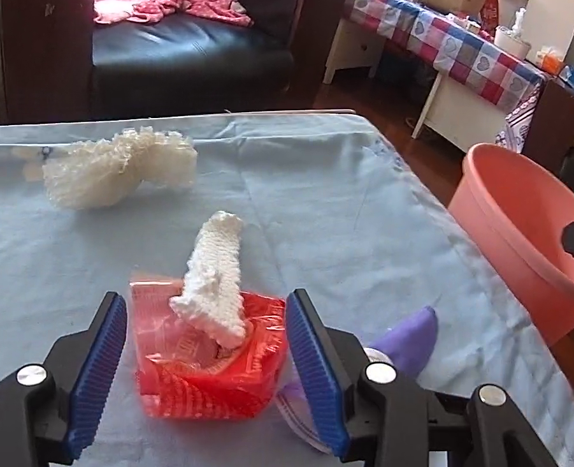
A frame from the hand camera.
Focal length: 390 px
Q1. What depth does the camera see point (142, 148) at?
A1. 225 millimeters or so.

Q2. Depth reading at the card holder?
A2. I can't find the card holder in this picture.

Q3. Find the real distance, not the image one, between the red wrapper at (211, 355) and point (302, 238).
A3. Best guess: 124 millimeters.

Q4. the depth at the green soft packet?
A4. The camera can't see the green soft packet from here.

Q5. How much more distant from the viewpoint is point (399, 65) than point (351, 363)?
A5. I'd say 1901 millimeters.

